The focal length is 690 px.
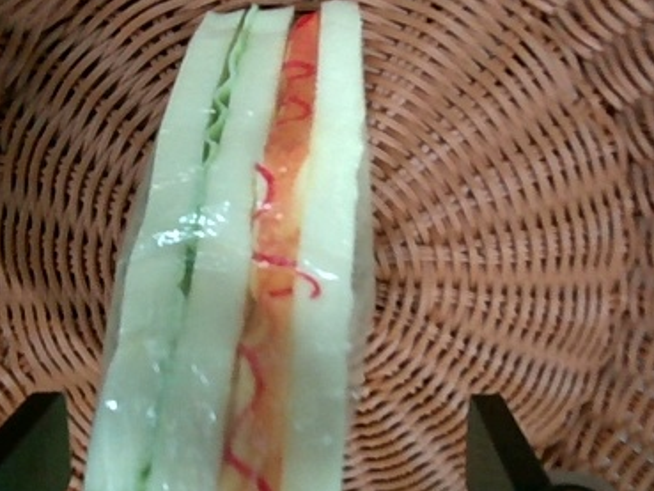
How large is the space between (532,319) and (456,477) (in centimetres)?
10.4

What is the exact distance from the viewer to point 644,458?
0.736 feet

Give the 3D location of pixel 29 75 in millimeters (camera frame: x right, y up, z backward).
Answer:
(-92, 53, -210)

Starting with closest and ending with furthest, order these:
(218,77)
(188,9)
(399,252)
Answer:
(218,77), (188,9), (399,252)

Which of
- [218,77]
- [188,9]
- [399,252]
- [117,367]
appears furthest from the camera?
[399,252]

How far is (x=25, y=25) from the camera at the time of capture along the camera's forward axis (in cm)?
19.7

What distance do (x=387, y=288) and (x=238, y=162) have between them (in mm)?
86

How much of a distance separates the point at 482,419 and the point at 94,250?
0.143m

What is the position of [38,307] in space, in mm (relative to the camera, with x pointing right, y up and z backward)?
(-97, -21, -233)

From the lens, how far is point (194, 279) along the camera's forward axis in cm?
15.4

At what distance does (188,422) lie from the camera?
0.463 ft

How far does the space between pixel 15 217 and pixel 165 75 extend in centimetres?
6.9

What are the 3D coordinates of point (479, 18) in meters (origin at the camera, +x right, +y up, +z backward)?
(0.047, 0.070, -0.206)

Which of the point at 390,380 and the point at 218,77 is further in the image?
the point at 390,380

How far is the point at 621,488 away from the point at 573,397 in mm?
31

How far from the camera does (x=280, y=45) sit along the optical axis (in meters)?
0.187

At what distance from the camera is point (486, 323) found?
23.3cm

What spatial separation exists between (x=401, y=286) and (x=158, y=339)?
4.17 inches

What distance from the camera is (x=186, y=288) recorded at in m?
0.153

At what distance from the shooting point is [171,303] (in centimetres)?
15.2

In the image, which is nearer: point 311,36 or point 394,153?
point 311,36

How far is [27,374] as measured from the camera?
23.8 cm

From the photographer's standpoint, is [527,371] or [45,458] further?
[527,371]
